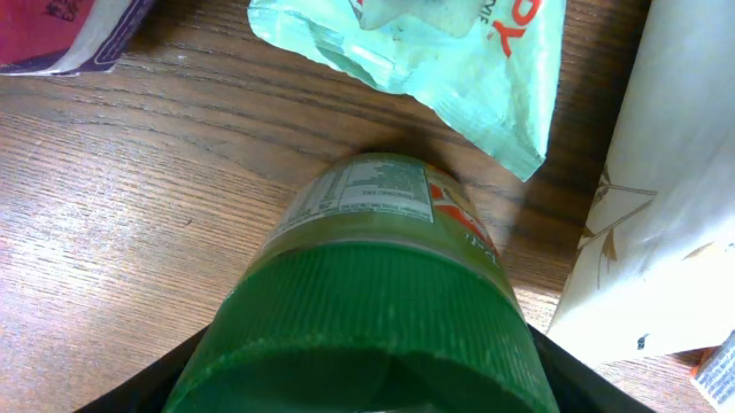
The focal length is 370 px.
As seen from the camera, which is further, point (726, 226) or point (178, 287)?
point (178, 287)

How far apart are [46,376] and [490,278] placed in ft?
0.739

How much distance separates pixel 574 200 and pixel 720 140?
4.6 cm

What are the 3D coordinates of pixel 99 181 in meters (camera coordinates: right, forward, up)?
(-0.098, 0.137, 0.009)

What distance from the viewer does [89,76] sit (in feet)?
0.398

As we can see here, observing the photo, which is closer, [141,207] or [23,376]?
[141,207]

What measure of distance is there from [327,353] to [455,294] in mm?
25

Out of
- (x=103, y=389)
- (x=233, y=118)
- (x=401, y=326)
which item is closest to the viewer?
(x=401, y=326)

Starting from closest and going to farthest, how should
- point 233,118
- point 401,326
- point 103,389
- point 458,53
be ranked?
1. point 401,326
2. point 458,53
3. point 233,118
4. point 103,389

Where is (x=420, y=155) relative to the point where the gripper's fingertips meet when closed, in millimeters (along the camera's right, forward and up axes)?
(19, 26, 51)

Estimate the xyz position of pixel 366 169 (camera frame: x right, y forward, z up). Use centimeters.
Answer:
(0.1, 10.4, 1.0)

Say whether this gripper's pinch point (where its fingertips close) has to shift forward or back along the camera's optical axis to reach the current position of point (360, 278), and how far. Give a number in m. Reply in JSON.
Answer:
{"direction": "back", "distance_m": 0.032}

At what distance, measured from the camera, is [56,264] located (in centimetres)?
15.5

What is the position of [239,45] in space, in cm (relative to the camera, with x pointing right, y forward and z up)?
(-3.8, 11.3, 4.9)

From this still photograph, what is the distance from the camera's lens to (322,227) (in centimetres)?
7.7

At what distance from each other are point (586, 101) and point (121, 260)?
0.584 feet

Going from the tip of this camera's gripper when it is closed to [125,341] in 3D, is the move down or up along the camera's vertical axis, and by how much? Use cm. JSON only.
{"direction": "down", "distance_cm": 2.7}

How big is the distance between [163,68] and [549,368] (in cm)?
13.3

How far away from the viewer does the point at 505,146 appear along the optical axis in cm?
8.9

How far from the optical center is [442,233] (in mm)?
79

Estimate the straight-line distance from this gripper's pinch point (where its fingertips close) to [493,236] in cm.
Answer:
6.3

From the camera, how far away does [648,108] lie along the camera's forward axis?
0.299ft

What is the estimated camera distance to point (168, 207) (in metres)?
0.138

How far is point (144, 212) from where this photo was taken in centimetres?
14.0

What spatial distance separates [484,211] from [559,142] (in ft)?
0.104

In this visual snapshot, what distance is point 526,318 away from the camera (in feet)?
0.471
